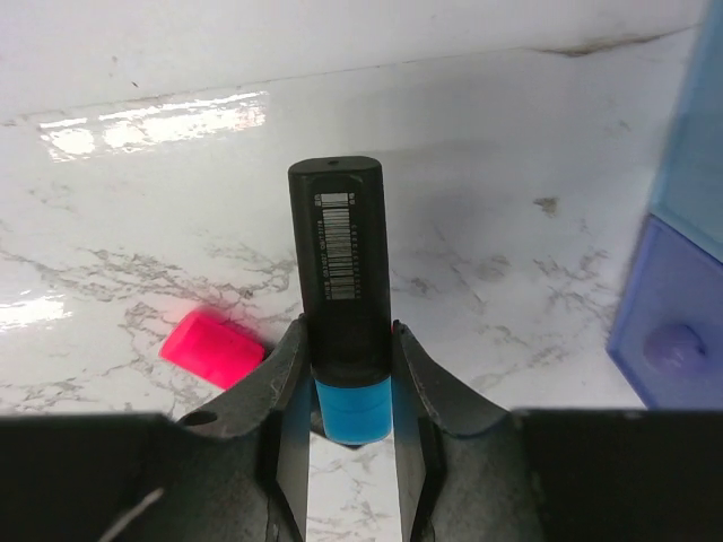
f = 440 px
Given the blue highlighter near x=341, y=271 and the light blue bin near x=695, y=147, return the one farther from the camera.
light blue bin
What's the 3D distance the purple bin near x=678, y=328 to point x=538, y=147? I need it in cm. Digits only.
8
How far does point x=341, y=307 lie from the point of view of this shot? I need it in cm. Digits only.
13
distance the light blue bin near x=695, y=147 and the pink highlighter near x=212, y=348
I need it in cm. Digits only.
18
How far into the scene is the pink highlighter near x=212, y=348, counting from the camera? I need it in cm. Digits only.
17
